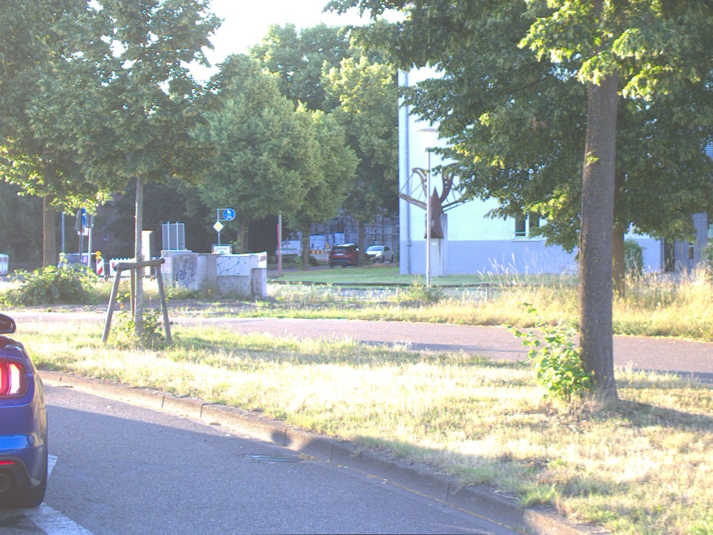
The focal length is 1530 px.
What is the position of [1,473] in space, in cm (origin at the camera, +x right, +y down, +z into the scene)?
(-180, 104, 777)

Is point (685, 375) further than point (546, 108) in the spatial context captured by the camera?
No

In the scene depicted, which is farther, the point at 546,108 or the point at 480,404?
the point at 546,108

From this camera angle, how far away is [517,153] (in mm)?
24569

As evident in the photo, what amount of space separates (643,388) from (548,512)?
6.38 metres

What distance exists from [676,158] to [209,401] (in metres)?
12.9

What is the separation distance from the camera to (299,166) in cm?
7677

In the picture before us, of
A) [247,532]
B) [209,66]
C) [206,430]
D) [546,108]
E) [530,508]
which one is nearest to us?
[247,532]

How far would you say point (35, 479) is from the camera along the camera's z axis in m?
7.77

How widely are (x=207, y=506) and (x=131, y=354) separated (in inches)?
374

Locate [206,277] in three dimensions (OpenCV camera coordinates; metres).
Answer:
(-3.99, 0.27, 40.58)

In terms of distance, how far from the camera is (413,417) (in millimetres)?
11593

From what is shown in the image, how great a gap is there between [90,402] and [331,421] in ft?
11.0

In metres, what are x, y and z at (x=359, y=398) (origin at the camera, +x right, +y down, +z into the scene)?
(0.03, 1.10, 12.86)

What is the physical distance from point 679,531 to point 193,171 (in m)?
14.6

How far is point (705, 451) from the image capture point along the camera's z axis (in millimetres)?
10036

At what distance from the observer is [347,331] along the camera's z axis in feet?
76.4

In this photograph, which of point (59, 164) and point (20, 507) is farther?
point (59, 164)

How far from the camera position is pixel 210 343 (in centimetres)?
1972

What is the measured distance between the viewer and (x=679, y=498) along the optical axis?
808 cm

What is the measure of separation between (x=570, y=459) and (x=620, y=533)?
2023 millimetres

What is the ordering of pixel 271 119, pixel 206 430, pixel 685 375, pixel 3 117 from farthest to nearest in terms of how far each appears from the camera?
pixel 271 119
pixel 3 117
pixel 685 375
pixel 206 430

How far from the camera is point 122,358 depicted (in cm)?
1750
